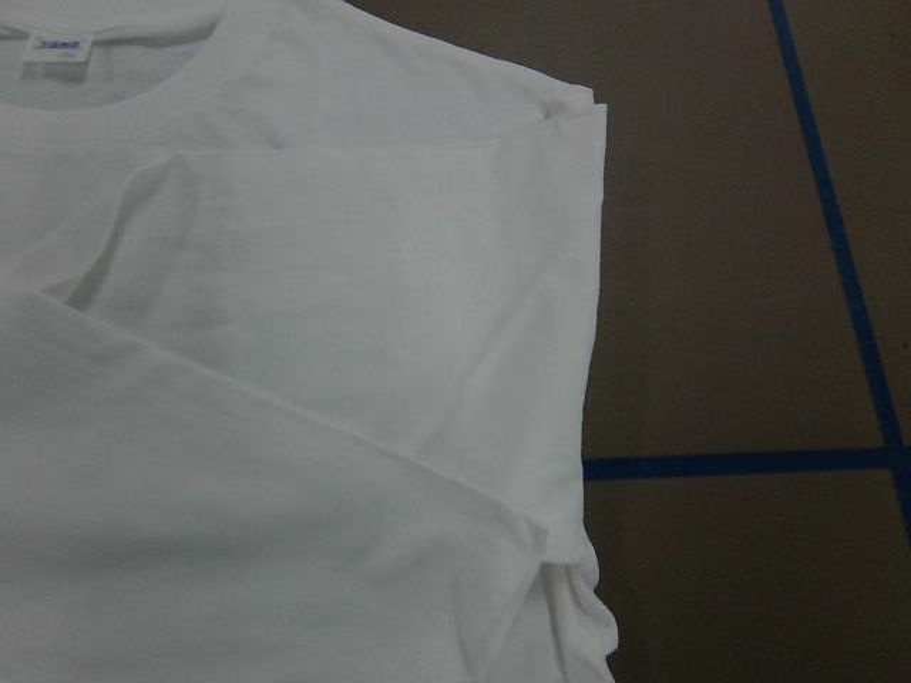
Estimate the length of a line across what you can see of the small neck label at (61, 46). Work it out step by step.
True size ≈ 3.1 cm
Opposite edges: (26, 46), (90, 46)
Size in pixels = 90 - 26 = 64 px
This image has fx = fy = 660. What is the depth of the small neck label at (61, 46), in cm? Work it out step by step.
Depth = focal length · true size / size in pixels = 660 · 3.1 / 64 = 32.0 cm
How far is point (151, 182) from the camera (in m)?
0.31
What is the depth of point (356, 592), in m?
0.26
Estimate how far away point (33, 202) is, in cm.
30.2
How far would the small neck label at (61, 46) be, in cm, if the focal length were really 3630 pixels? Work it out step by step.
Depth = focal length · true size / size in pixels = 3630 · 3.1 / 64 = 175.8 cm
